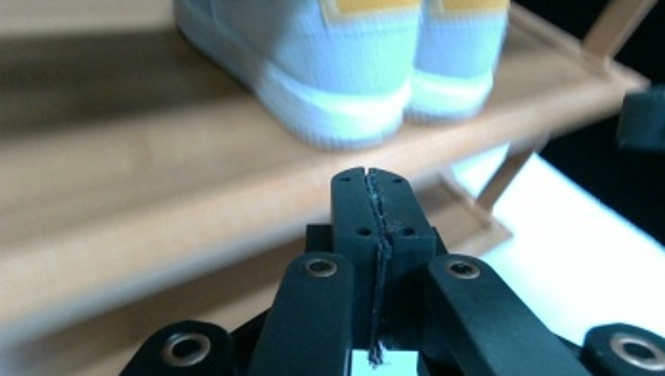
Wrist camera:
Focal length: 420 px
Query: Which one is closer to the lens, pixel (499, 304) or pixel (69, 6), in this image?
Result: Pixel (499, 304).
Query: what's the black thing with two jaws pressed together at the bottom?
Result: a robot gripper
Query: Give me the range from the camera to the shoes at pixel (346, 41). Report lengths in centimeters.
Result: Around 15.5 cm.
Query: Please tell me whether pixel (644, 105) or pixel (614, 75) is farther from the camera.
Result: Pixel (614, 75).
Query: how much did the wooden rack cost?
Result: can't tell from the photo
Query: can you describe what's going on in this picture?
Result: a closed black gripper is pointing toward a light wooden rack with a pair of pale shoes on its top shelf. the shoes have yellowish patches at the back, and there's a lower shelf underneath. the floor on the right is bright white and the background behind it is dark.
